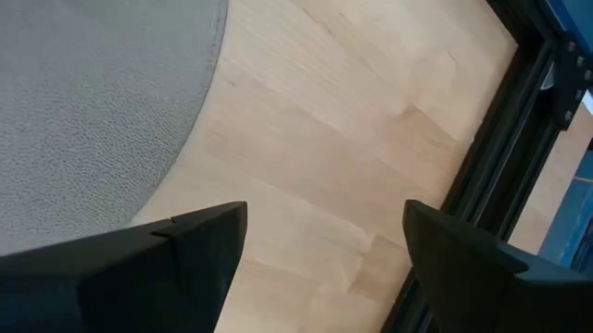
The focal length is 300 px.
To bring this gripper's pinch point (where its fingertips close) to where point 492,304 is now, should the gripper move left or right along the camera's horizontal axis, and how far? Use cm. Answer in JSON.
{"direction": "right", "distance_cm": 3.1}

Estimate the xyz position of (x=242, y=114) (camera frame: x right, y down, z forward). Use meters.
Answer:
(-0.030, -0.029, 0.164)

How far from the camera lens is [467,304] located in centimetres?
7.1

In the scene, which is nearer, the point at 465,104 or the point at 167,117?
the point at 167,117

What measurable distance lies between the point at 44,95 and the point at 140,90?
0.04 metres

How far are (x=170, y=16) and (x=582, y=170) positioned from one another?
44.0 cm

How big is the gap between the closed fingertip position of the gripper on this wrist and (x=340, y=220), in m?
0.10

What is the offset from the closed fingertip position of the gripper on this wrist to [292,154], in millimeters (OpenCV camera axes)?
(-13, -26, 73)

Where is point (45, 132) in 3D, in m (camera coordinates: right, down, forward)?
(-0.108, -0.015, 0.127)

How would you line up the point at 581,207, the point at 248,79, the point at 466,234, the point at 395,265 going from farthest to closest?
the point at 581,207
the point at 395,265
the point at 248,79
the point at 466,234

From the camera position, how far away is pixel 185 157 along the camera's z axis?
15.5 cm

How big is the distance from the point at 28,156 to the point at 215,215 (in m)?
0.10

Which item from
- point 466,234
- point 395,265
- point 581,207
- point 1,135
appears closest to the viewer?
point 466,234

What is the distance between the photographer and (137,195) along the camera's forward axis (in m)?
0.15

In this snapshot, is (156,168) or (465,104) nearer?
(156,168)

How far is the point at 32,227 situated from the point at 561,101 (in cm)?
37.8

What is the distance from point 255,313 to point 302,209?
0.07 meters

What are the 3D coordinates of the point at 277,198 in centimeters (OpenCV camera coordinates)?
(-1.2, 1.9, 18.2)

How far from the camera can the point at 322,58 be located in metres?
0.18

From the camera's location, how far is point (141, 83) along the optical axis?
14.0cm

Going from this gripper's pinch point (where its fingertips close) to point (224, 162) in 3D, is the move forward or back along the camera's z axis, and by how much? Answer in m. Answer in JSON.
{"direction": "forward", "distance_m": 0.055}

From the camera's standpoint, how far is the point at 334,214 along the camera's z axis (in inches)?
7.98

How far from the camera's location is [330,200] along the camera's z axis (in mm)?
199

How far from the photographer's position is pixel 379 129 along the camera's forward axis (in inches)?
8.17

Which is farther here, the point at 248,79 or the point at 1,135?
the point at 248,79

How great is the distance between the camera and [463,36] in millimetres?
229

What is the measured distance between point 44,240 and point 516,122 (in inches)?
12.79
